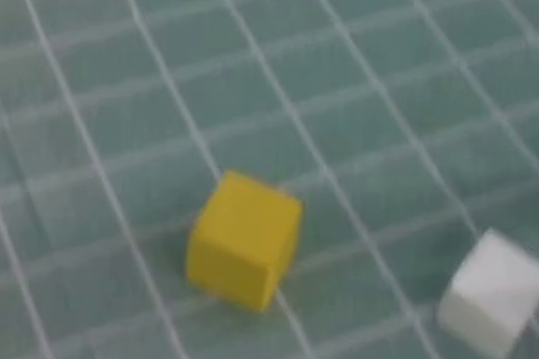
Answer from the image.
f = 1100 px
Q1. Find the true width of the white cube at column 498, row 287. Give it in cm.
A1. 3.4 cm

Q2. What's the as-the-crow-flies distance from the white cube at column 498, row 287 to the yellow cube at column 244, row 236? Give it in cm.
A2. 10.6 cm

